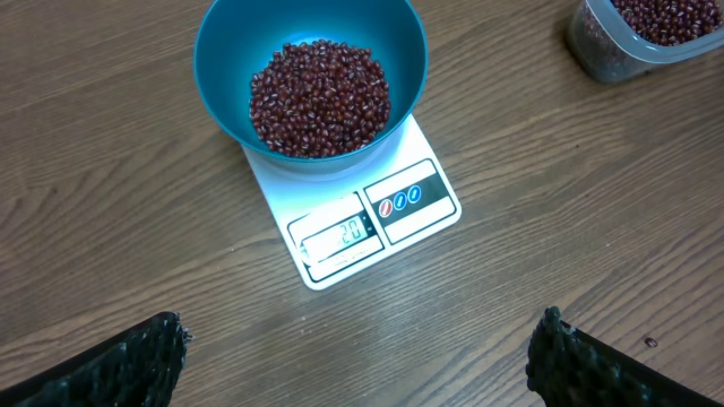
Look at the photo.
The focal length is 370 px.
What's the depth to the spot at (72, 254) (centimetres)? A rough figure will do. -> Looks like 32 centimetres.
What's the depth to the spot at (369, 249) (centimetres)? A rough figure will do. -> Looks like 32 centimetres.
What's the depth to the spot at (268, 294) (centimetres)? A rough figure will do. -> Looks like 32 centimetres.
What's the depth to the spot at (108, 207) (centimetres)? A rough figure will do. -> Looks like 33 centimetres.
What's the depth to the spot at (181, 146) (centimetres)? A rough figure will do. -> Looks like 35 centimetres.
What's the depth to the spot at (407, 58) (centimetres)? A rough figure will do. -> Looks like 29 centimetres.
